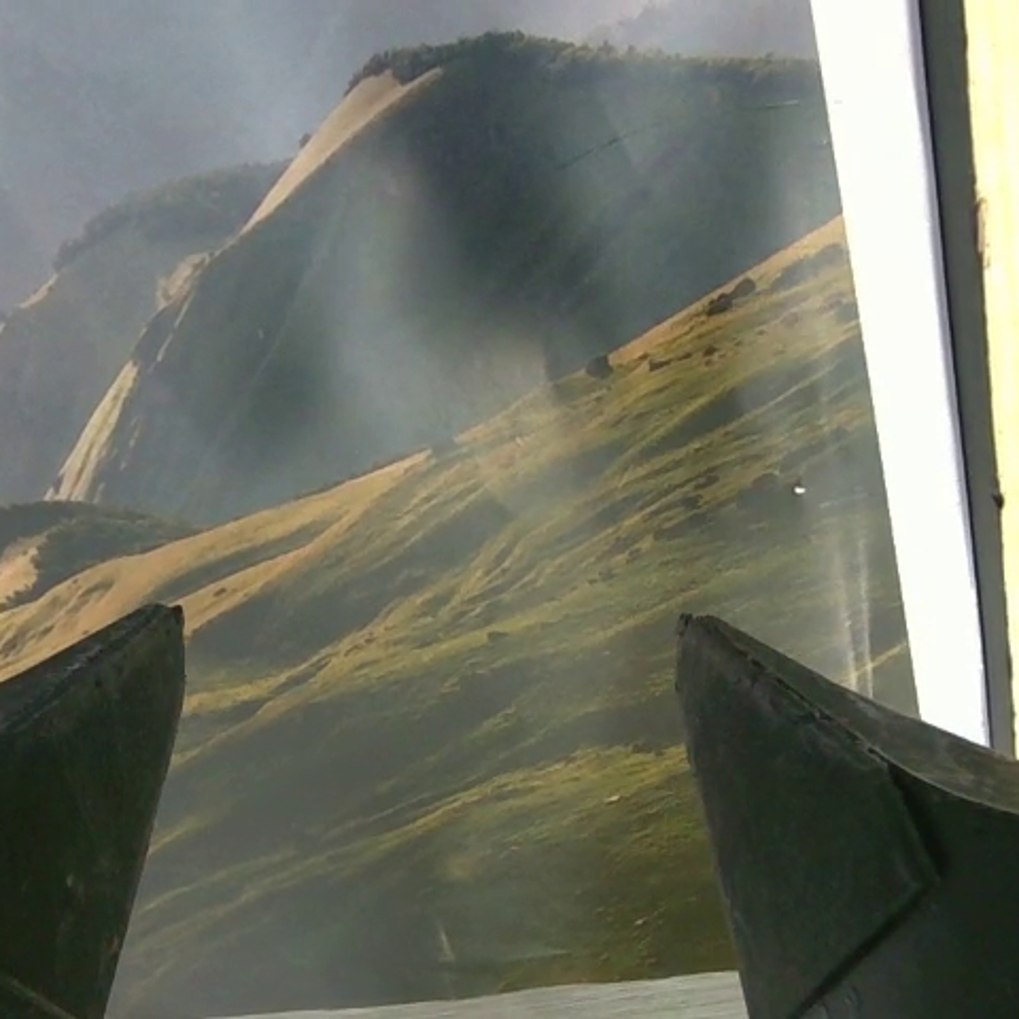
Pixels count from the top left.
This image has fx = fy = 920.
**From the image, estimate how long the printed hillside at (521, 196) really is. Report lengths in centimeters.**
Roughly 12.3 centimeters.

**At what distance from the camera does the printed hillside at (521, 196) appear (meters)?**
Roughly 0.135 meters.

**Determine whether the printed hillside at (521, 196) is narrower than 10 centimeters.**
Yes.

